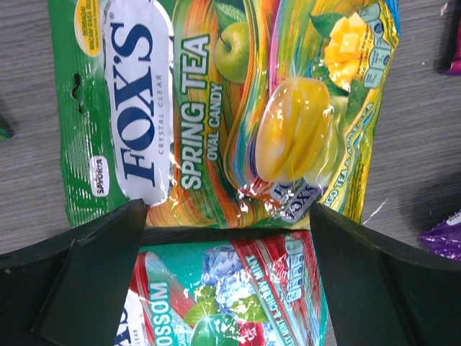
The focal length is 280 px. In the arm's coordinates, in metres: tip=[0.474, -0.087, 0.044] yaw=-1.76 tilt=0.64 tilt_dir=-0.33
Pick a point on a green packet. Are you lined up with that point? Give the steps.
Green packet: at (227, 113)
Spot straight below the gripper: (226, 206)
Error right in the picture ≈ -0.001 m
Error up in the picture ≈ 0.048 m
Picture right, in the arm's axes = (cos(yaw), sin(yaw)) = (cos(-1.76), sin(-1.76)) = (-0.188, -0.982)
Picture up, in the arm's axes = (-sin(yaw), cos(yaw)) = (0.982, -0.188)
Move = error right × picture right + error up × picture up = -0.001 × (-0.188, -0.982) + 0.048 × (0.982, -0.188) = (0.047, -0.008) m
Target = tip + move = (0.474, -0.087) + (0.047, -0.008) = (0.521, -0.095) m
Distance to move = √(0.047² + (-0.008)²) = 0.048 m
Lined up (within 0.02 m)? 0.048 ≥ 0.02, so no
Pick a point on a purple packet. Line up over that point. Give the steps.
Purple packet: at (442, 241)
Spot straight below the gripper: (226, 206)
Error right in the picture ≈ 0.140 m
Error up in the picture ≈ -0.031 m
Picture right, in the arm's axes = (cos(yaw), sin(yaw)) = (cos(-1.76), sin(-1.76)) = (-0.188, -0.982)
Picture up, in the arm's axes = (-sin(yaw), cos(yaw)) = (0.982, -0.188)
Move = error right × picture right + error up × picture up = 0.140 × (-0.188, -0.982) + (-0.031) × (0.982, -0.188) = (-0.057, -0.132) m
Target = tip + move = (0.474, -0.087) + (-0.057, -0.132) = (0.417, -0.219) m
Distance to move = √((-0.057)² + (-0.132)²) = 0.144 m
Lined up before moving (within 0.02 m)? 0.144 ≥ 0.02, so no
